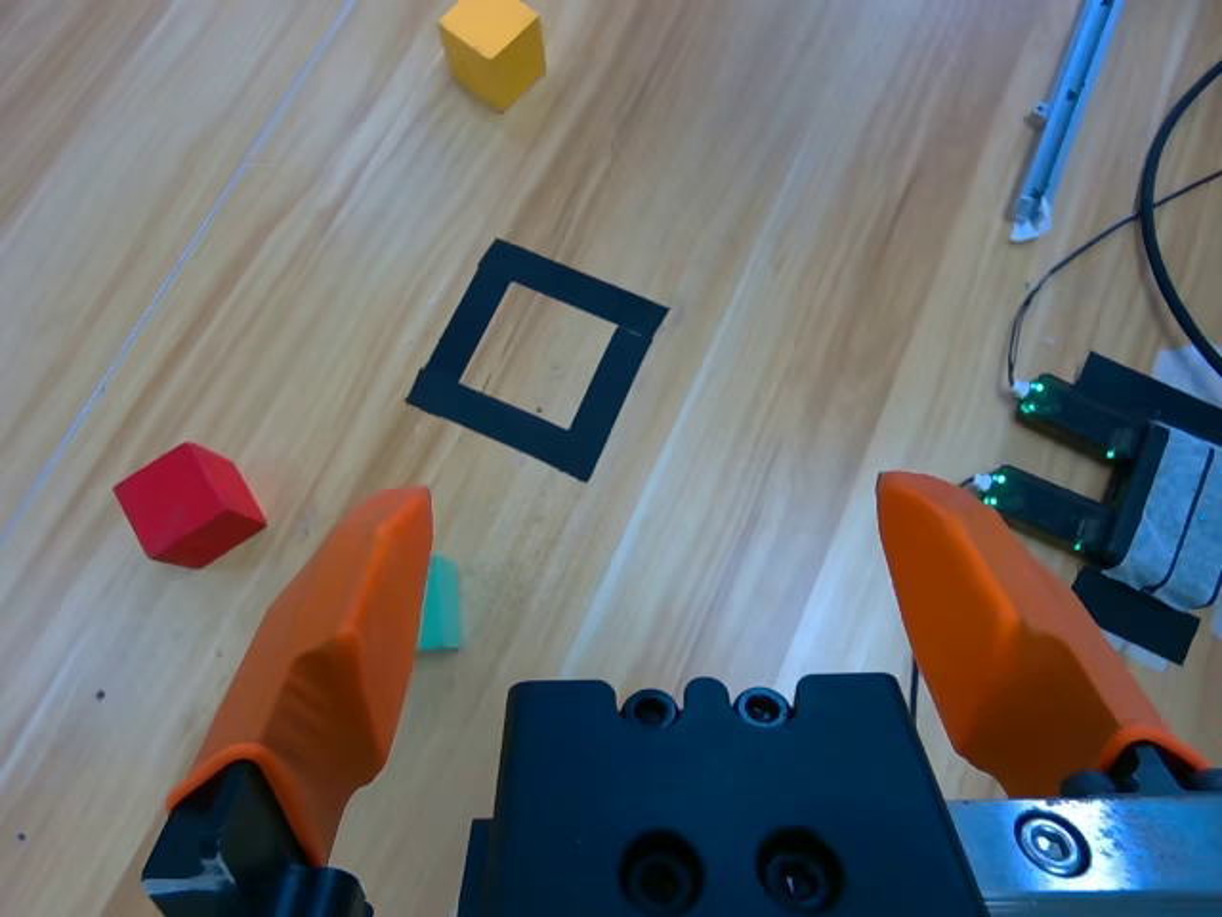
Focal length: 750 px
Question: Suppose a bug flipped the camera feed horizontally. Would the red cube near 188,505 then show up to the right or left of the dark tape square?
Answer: right

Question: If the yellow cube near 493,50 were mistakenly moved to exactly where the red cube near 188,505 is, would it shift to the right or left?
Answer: left

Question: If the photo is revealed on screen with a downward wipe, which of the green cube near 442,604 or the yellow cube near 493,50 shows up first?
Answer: the yellow cube

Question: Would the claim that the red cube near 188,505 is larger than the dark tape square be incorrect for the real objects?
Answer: yes

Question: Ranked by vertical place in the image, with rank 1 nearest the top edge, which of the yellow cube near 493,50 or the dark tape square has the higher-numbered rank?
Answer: the dark tape square

